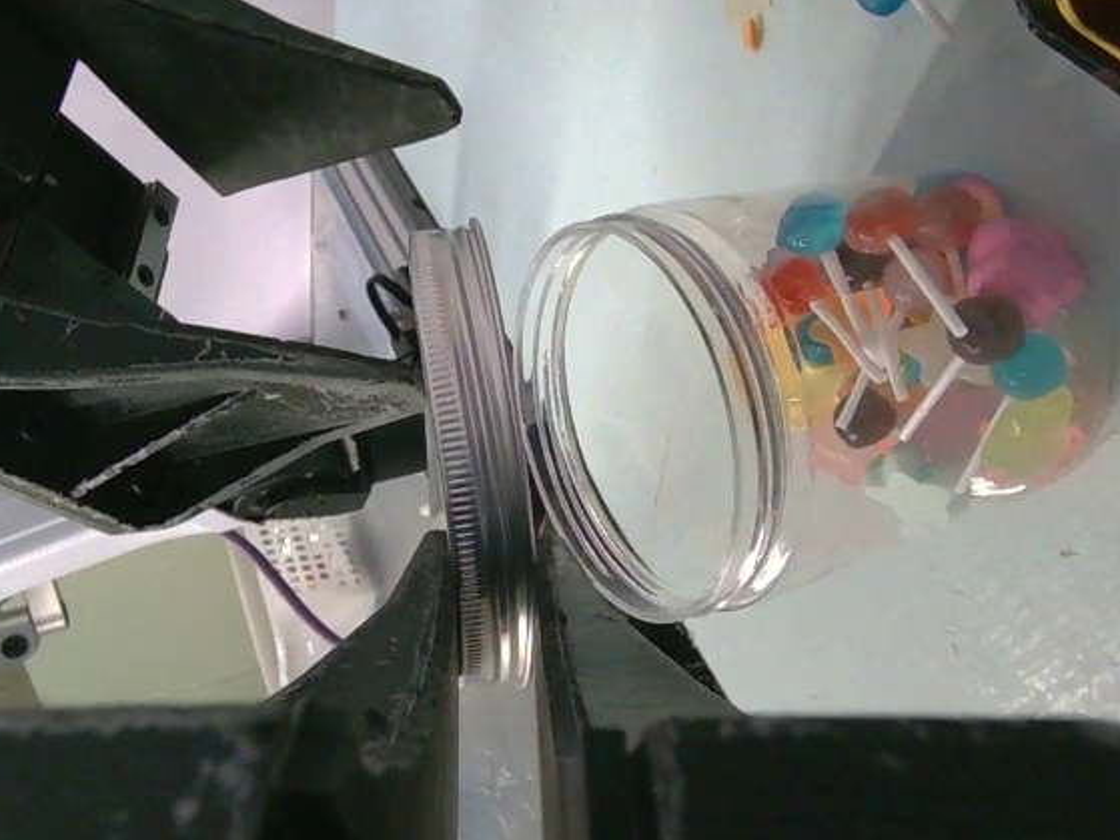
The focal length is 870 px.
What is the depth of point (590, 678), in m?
0.084
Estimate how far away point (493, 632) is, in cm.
12.5
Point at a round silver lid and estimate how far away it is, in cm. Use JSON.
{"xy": [469, 444], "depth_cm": 12.1}
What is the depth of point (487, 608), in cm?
12.3
